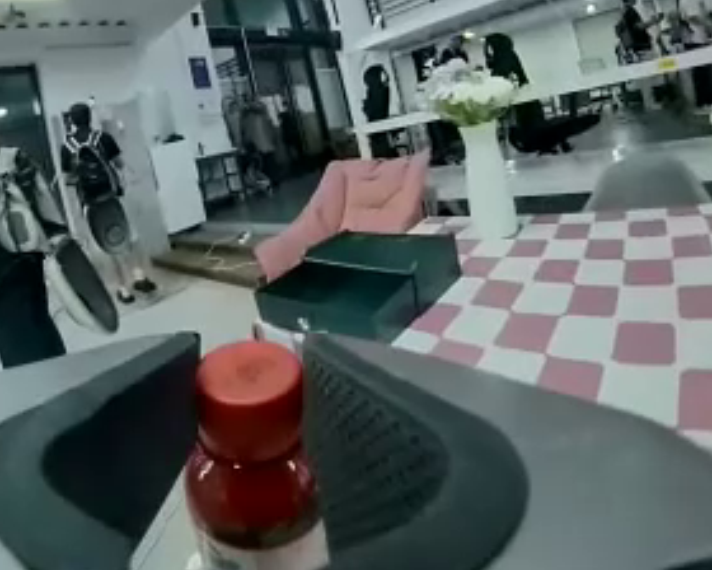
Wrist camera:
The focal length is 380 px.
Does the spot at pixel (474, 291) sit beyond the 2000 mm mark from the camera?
no
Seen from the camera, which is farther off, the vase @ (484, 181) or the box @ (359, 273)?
the vase
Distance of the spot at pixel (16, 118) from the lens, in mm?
about 2847 mm
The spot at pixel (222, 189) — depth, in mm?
about 4894 mm
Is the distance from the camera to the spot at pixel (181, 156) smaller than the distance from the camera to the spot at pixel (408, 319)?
no
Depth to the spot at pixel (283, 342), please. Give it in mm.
about 628 mm
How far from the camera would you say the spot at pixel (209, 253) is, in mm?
about 3564 mm
